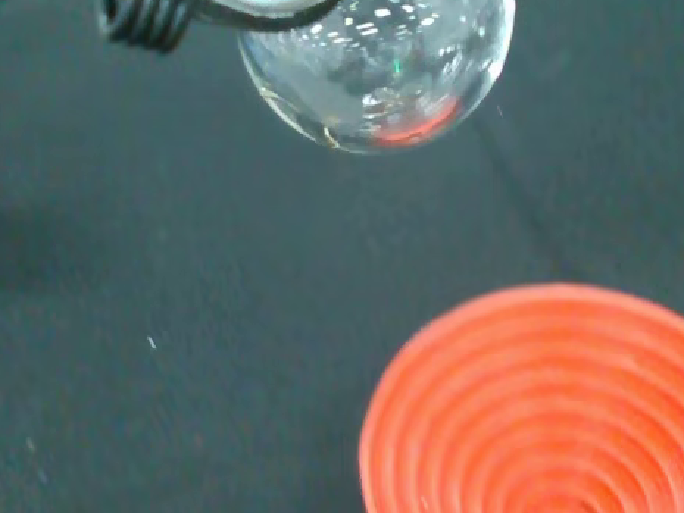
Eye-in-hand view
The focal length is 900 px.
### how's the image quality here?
a bit blurry and grainy

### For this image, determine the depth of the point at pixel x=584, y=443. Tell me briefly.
Estimated at 24.5 cm.

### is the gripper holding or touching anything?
i can't tell, since no gripper fingers are clearly visible in the shot.

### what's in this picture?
a clear, shiny glass-like ball shape and a dark coil poke in at the top, with a round orange ridged object at the bottom right, all against a dark grey surface.

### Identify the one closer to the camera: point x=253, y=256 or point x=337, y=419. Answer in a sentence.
The closer one is point x=337, y=419.

